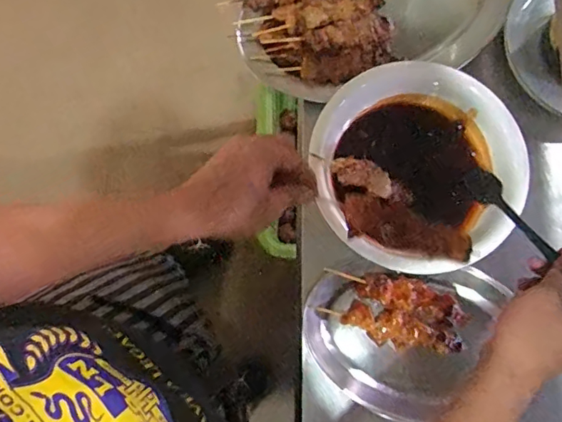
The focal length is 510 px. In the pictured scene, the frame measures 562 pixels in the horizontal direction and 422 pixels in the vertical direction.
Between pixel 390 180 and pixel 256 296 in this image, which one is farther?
pixel 256 296

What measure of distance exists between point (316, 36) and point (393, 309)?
36.3 cm

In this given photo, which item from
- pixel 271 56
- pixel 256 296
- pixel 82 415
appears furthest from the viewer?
pixel 256 296

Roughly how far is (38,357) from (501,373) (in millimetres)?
327

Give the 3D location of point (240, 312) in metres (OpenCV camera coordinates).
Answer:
(-0.109, 0.275, 1.395)

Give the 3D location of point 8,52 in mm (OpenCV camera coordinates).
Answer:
(-880, -513, 1665)

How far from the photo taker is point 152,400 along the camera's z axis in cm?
33.8

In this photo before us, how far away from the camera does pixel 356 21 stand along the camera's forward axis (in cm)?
67.8

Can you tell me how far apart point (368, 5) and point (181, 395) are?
1.867ft

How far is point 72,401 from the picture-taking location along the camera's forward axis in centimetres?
28.4

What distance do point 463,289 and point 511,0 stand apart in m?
0.40

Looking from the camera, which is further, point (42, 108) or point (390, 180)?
point (42, 108)

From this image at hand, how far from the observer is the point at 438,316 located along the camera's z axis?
63.0 centimetres

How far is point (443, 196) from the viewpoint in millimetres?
655

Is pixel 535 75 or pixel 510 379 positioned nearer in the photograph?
pixel 510 379

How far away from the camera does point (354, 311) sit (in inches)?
24.64

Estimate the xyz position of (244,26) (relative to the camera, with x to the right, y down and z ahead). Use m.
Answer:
(-0.049, -0.253, 0.702)

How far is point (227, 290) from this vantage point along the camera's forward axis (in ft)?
4.61

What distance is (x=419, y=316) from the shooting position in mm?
628

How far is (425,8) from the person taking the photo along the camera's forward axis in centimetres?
77.2

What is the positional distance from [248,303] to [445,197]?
844 millimetres

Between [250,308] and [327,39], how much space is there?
88.0 cm

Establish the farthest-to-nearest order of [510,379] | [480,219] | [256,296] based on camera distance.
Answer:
[256,296] → [480,219] → [510,379]
